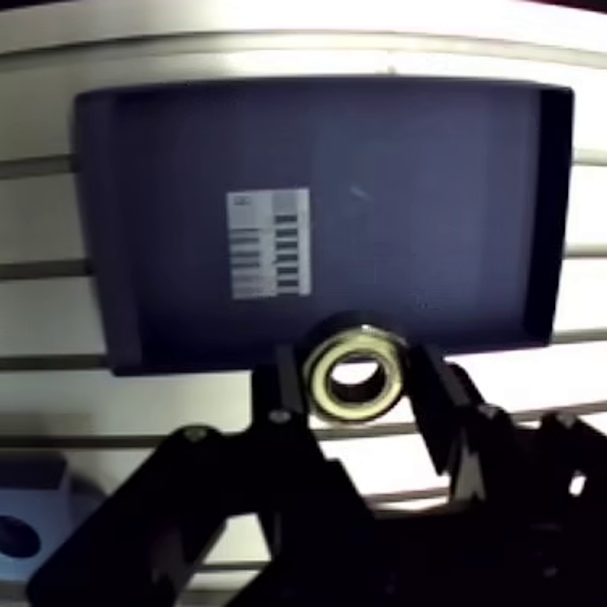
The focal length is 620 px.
measured depth of the blue housing: 320mm
width (the white label): 37mm
the blue housing at (4, 515) to the white label at (267, 242) straight line: 213mm
